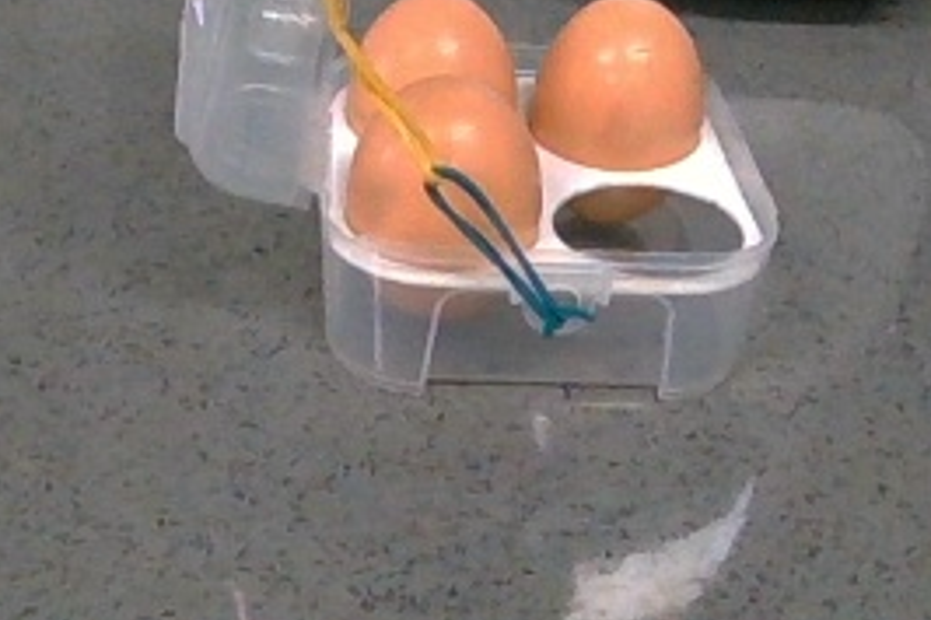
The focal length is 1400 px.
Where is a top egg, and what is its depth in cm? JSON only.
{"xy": [621, 82], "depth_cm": 32.9}
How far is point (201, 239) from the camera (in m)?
0.36
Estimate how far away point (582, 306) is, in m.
0.29
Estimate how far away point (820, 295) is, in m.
0.35
